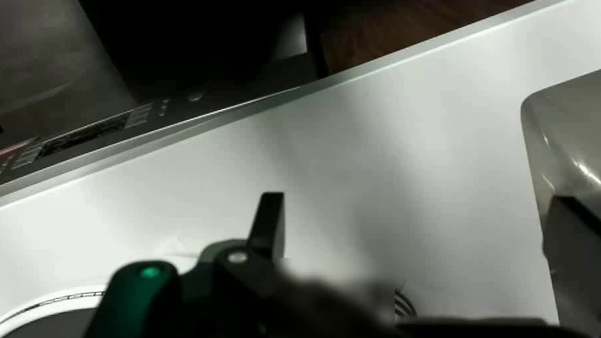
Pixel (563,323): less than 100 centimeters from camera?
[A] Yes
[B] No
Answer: [A]
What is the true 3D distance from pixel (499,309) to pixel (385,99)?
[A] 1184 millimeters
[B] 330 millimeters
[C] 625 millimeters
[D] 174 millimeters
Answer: [B]
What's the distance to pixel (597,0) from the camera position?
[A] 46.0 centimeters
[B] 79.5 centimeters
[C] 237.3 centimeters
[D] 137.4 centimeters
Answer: [A]
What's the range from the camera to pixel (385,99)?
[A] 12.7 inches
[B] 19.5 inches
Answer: [B]
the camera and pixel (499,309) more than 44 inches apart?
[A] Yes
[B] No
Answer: [B]
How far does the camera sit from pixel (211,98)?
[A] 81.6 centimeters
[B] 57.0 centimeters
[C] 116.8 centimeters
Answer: [B]
